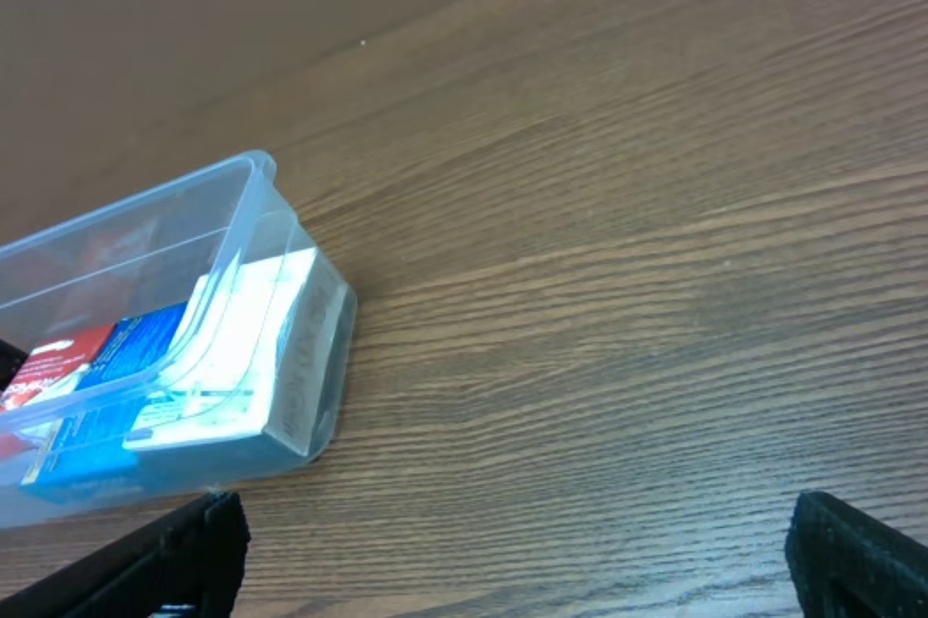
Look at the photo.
How far forward along the tool axis does the box at pixel column 194, row 247 sit relative to the gripper's fingertips, in metres? 0.234 m or so.
Side of the box at pixel column 194, row 247 with respect to the end effector: left or right? Left!
